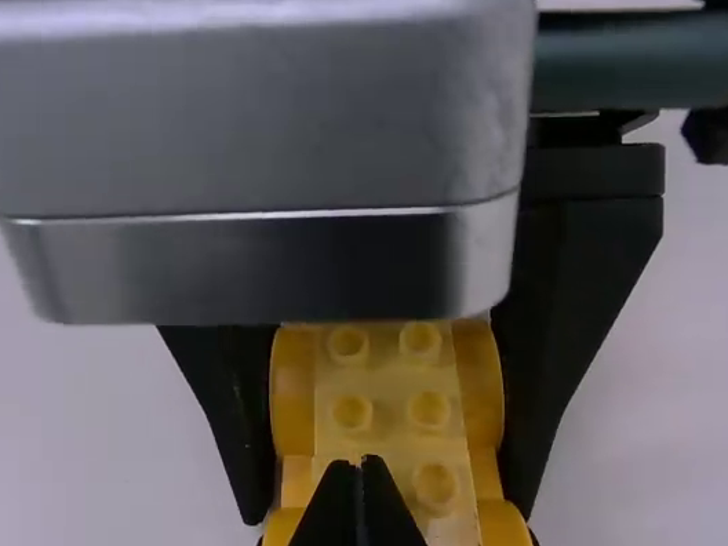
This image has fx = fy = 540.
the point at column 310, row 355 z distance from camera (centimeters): 12.1
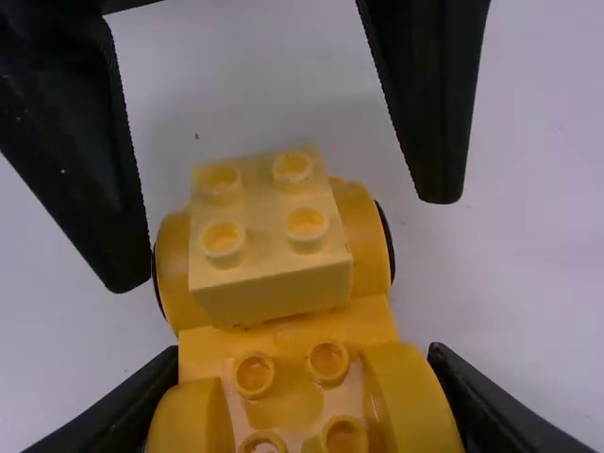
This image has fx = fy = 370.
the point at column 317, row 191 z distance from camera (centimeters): 8.4
